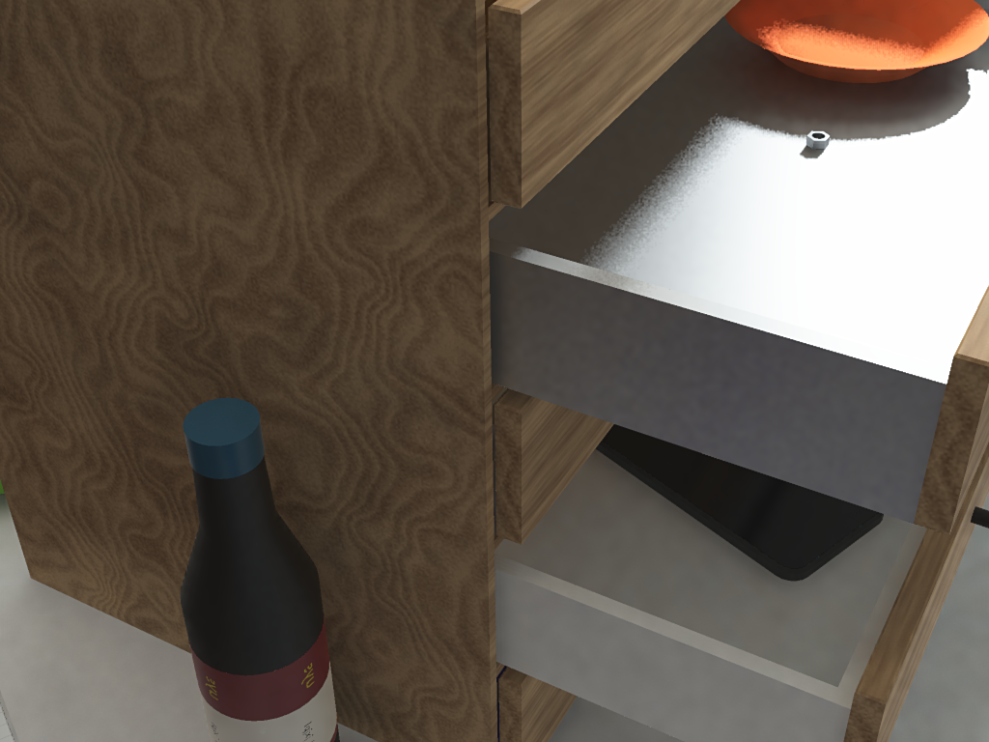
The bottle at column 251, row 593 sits 56.8 cm from the camera.
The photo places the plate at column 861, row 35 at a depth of 76.7 cm.
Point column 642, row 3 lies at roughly 51.6 cm from the camera.
